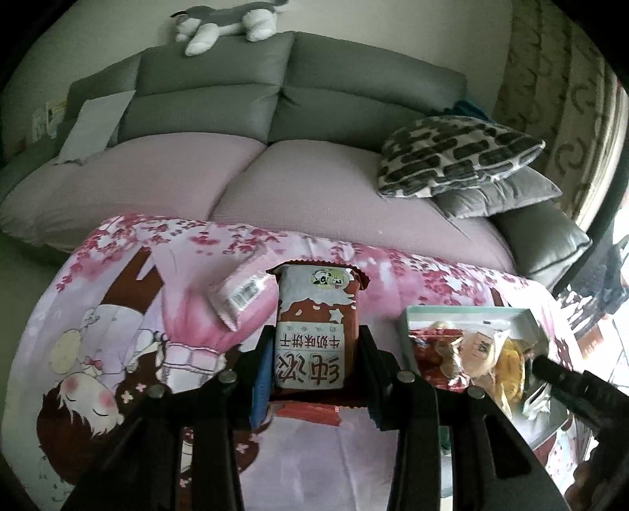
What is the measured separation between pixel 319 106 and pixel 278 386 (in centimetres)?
92.1

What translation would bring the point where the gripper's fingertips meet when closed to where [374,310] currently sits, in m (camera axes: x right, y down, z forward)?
(0.079, 0.016, 0.170)

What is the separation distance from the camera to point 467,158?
1.314ft

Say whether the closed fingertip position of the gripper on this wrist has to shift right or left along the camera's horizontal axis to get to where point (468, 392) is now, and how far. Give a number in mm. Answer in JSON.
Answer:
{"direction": "right", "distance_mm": 55}

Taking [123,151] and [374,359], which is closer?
[374,359]

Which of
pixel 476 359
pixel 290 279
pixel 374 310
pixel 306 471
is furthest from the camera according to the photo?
pixel 374 310

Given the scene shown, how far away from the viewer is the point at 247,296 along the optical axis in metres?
0.258

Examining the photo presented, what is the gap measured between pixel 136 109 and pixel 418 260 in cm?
125.5

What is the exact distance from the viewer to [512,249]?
1.575 ft

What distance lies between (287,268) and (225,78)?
1014mm

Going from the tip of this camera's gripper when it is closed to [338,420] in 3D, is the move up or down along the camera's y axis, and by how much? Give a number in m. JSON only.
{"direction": "down", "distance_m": 0.110}

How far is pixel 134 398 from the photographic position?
0.564ft

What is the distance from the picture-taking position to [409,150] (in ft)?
1.603

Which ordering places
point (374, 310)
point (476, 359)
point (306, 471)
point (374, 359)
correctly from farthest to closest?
point (374, 310), point (476, 359), point (306, 471), point (374, 359)

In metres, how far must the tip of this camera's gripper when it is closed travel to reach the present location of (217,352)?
0.153

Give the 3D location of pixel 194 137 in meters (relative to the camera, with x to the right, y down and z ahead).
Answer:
(-0.431, -0.480, 0.699)

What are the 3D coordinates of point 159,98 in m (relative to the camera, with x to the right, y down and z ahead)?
(-0.671, -0.750, 0.689)

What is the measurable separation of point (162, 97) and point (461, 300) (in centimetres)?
125.1

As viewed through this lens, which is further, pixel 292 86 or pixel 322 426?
pixel 292 86

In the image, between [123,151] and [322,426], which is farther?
[123,151]

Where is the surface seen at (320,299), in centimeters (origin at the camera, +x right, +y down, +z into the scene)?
(0.4, 1.4, 11.7)

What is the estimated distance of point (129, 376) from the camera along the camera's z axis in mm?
184

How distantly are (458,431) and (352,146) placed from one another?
90.2cm

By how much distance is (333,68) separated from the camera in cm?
69.5

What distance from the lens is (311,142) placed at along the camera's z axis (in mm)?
760

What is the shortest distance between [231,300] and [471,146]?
0.545 m

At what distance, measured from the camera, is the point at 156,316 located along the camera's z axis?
0.772ft
